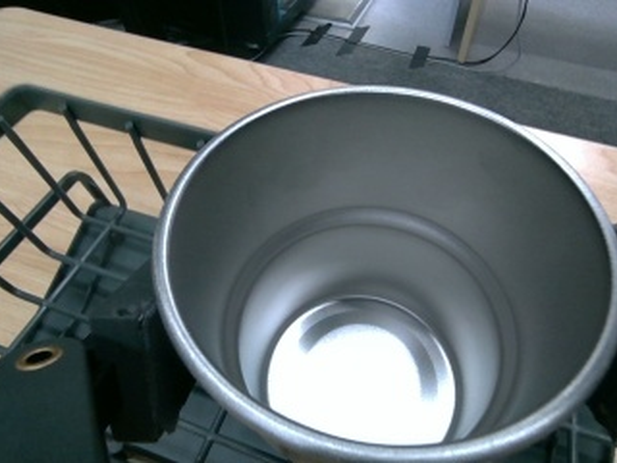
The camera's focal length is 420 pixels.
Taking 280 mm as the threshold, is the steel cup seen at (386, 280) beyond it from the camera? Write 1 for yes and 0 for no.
0
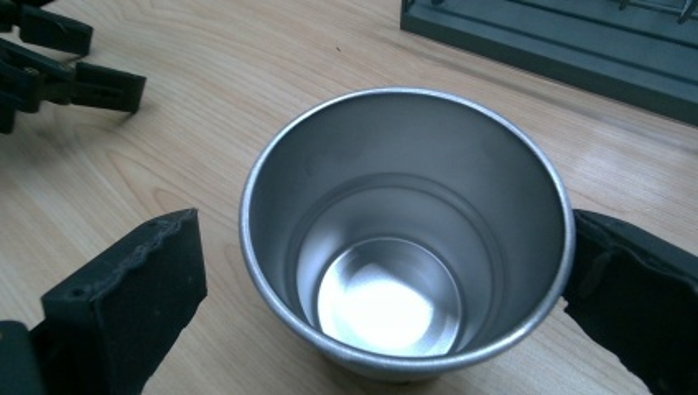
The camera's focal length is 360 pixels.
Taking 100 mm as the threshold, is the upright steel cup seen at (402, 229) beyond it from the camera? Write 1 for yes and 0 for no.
1
